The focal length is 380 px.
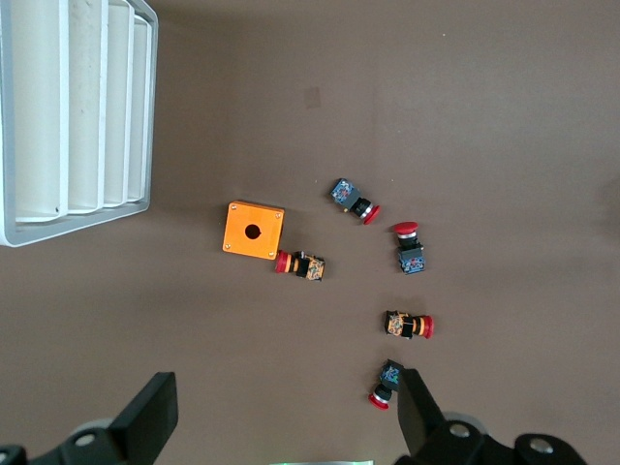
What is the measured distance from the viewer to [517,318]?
2.100 feet

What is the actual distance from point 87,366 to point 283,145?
499 millimetres

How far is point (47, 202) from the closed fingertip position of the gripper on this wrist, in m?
0.334

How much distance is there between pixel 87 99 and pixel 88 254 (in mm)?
289

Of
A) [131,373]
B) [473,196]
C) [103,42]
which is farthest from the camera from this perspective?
[131,373]

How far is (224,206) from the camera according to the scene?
1.933 ft

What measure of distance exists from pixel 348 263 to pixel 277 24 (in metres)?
0.375

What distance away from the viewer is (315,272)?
585mm

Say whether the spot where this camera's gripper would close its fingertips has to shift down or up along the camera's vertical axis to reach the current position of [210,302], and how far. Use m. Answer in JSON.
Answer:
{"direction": "down", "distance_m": 0.047}

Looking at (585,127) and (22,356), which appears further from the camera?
(22,356)

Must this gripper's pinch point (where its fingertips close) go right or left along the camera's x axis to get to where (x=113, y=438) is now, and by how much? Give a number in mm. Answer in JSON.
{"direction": "left", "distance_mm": 48}

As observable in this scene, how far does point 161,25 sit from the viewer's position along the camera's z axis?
0.537 m

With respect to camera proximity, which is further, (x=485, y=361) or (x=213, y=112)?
(x=485, y=361)

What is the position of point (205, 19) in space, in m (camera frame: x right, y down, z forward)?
(-0.154, -0.313, 0.537)

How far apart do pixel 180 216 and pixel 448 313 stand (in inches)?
18.44

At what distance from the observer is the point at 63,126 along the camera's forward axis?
1.188 ft

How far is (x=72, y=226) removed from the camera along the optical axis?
38.7cm

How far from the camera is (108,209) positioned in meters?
0.468

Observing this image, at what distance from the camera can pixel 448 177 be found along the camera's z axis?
1.936ft

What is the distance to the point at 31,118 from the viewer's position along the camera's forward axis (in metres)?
0.336

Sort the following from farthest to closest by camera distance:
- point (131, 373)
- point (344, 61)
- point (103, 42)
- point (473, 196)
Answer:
point (131, 373) → point (473, 196) → point (344, 61) → point (103, 42)

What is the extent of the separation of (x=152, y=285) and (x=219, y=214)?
16.3 cm

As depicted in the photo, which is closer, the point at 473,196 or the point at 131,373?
the point at 473,196

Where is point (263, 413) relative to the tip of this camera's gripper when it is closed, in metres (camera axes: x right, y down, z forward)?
(-0.078, 0.250, 0.497)

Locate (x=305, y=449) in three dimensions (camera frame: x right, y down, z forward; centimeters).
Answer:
(-1.3, 38.6, 67.8)

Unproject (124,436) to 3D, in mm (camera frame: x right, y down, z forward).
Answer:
(-57, 60, 112)

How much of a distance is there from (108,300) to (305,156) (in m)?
0.398
